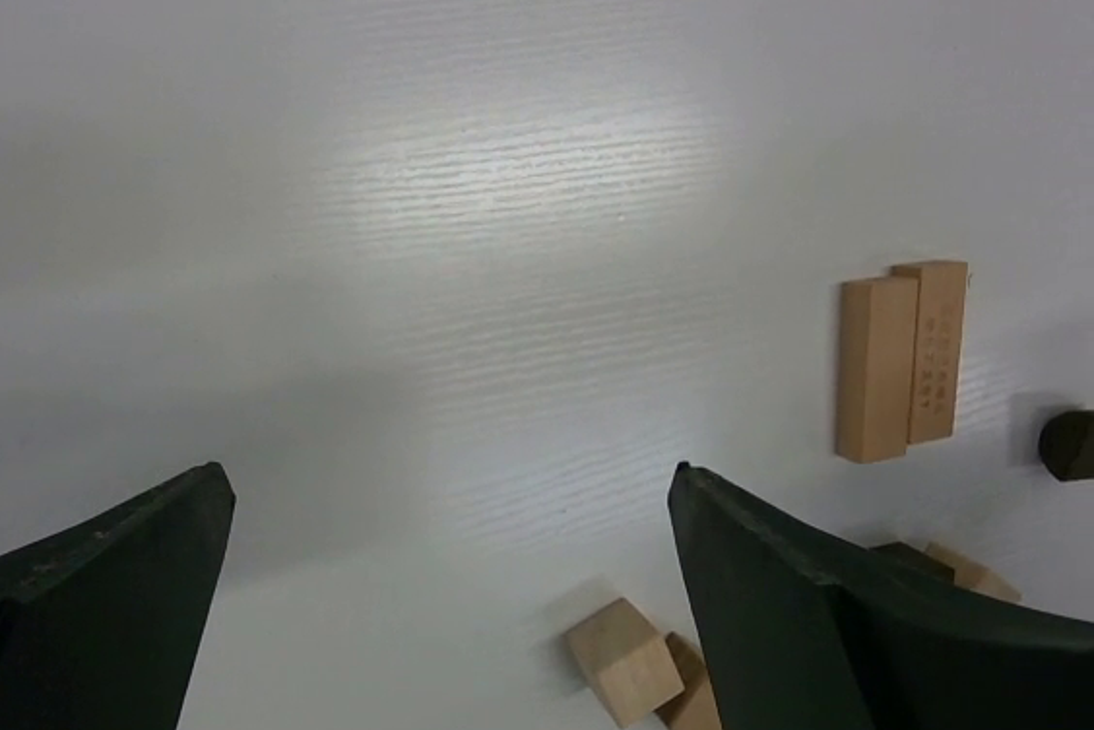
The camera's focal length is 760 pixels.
width of the tan cube at x=621, y=653, in m? -> The real-world width of the tan cube at x=621, y=653 is close to 0.032 m.
What distance is the tan cube at x=621, y=653 from the camera at, in m? -> Measured from the camera, the tan cube at x=621, y=653 is 0.283 m away.
